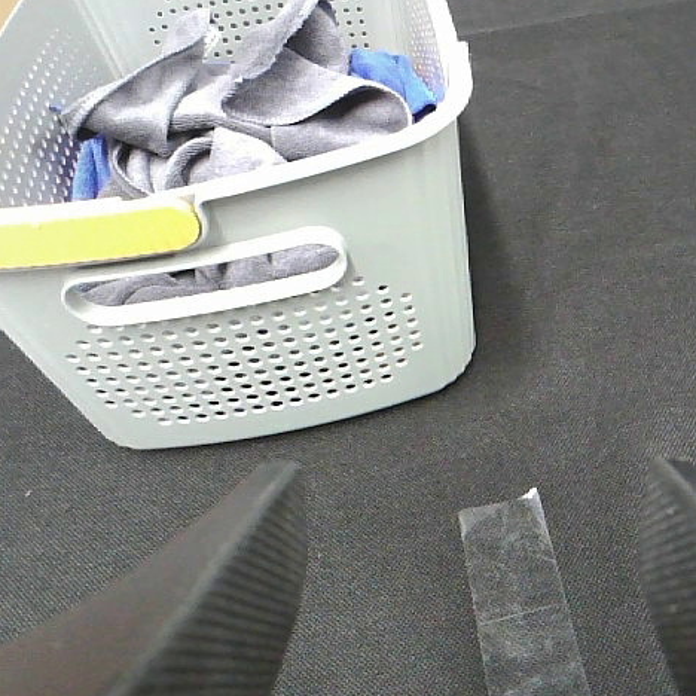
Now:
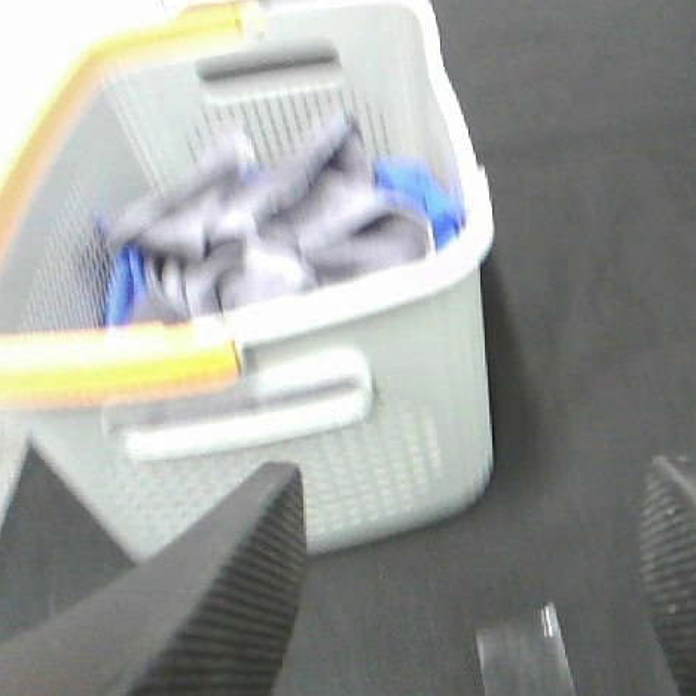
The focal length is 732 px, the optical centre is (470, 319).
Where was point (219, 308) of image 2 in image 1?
[184, 185]
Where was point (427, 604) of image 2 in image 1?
[407, 482]
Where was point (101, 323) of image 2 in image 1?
[61, 201]
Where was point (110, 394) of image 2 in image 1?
[64, 254]
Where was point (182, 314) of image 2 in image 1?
[145, 191]
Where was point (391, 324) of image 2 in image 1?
[359, 180]
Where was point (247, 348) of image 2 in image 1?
[206, 203]
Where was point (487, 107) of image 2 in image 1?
out of view
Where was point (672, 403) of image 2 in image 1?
[658, 289]
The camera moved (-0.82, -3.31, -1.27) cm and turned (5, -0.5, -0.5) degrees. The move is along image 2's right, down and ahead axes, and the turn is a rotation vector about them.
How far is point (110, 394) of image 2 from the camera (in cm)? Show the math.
Same point in image 1: (64, 254)
Lens distortion: small
With the camera's turn undone = (64, 254) rotated by (-5, 0.5, 0.5) degrees = (74, 315)
Parallax in y = 315 - 394 = -79 px
Pixels from centre = 315 - 319 = -4 px
Depth = (focal length · move down - pixels from centre · move ahead) / parallax = (732 · (-3.31) - (-4) · (-1.27)) / (-79) = (-2422.92 - 5.08) / (-79) = -2428 / (-79) = 30.7 cm
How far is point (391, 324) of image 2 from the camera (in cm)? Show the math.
Same point in image 1: (359, 180)
Lens distortion: small
With the camera's turn undone = (359, 180) rotated by (-5, 0.5, 0.5) degrees = (368, 244)
Parallax in y = 244 - 324 = -80 px
Pixels from centre = 244 - 319 = -75 px
Depth = (focal length · move down - pixels from centre · move ahead) / parallax = (732 · (-3.31) - (-75) · (-1.27)) / (-80) = (-2422.92 - 95.25) / (-80) = -2518.17 / (-80) = 31.5 cm
